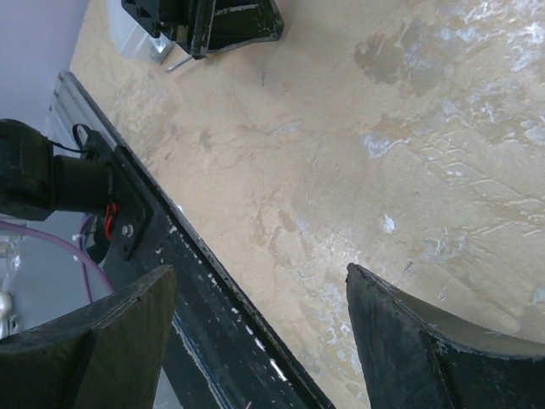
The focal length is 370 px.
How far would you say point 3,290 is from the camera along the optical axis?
72.7 cm

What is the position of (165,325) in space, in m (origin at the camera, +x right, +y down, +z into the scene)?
(-0.038, 0.042, 0.128)

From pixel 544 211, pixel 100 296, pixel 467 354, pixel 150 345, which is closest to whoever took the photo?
pixel 467 354

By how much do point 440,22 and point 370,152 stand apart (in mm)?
76

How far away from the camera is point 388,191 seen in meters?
0.21

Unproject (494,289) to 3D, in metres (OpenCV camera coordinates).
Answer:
(0.102, 0.039, 0.171)

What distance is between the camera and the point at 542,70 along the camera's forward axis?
16.6 centimetres

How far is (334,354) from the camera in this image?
0.732 ft

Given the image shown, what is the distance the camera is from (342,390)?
8.56 inches

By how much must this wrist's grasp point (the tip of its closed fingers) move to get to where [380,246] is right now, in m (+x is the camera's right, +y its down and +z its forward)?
(0.066, -0.004, 0.062)

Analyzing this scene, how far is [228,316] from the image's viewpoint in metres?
0.29

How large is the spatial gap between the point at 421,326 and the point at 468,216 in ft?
0.39

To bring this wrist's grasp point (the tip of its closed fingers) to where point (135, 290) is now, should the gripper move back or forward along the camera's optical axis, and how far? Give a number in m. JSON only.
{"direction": "back", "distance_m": 0.039}

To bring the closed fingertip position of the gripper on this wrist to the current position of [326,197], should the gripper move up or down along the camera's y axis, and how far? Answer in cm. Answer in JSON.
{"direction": "up", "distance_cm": 3.3}

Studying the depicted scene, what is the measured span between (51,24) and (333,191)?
1.862 feet

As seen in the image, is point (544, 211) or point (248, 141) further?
point (248, 141)

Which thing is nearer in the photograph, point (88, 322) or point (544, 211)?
point (88, 322)

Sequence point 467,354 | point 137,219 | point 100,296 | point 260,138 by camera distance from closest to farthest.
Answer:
1. point 467,354
2. point 260,138
3. point 137,219
4. point 100,296

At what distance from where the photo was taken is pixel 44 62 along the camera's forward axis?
58.4 centimetres

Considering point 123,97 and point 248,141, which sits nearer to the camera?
point 248,141

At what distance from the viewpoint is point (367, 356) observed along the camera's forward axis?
0.377ft

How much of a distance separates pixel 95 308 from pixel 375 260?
15.7 centimetres

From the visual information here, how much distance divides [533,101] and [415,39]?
71 mm

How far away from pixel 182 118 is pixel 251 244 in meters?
0.15

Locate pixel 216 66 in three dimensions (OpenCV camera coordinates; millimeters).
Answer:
(-49, -121, 325)

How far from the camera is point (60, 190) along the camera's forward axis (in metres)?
0.38

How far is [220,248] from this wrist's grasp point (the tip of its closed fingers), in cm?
15.8
